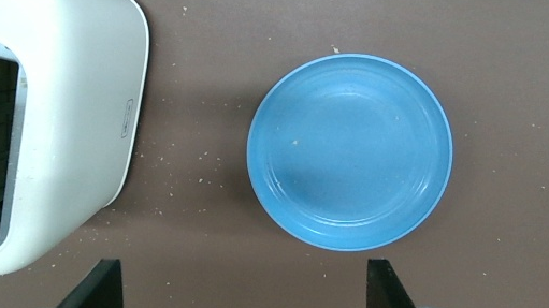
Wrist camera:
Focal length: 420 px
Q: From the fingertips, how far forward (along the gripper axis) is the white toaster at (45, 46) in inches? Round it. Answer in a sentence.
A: Along the gripper's pointing direction, the white toaster at (45, 46) lies ahead of the fingertips by 4 inches.
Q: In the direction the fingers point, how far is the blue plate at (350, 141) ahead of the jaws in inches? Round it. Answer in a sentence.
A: Along where the gripper points, the separation between its tips and the blue plate at (350, 141) is 10 inches.
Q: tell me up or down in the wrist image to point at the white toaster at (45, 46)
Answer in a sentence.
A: In the wrist camera image, pointing straight at the white toaster at (45, 46) requires the gripper to move up.
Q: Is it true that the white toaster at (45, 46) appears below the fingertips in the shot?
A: No.
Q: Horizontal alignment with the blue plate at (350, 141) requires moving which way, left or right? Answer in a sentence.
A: The blue plate at (350, 141) is positioned to the gripper's right.
